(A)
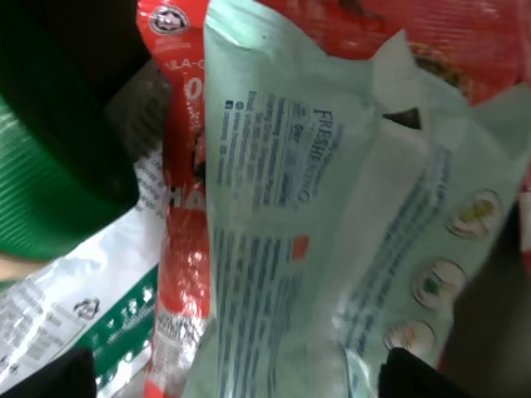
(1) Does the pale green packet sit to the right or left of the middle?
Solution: right
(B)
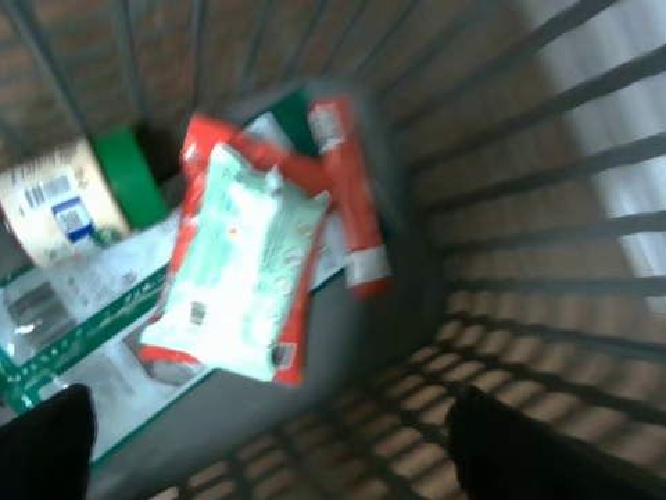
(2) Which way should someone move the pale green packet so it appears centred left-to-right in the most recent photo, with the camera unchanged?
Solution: right
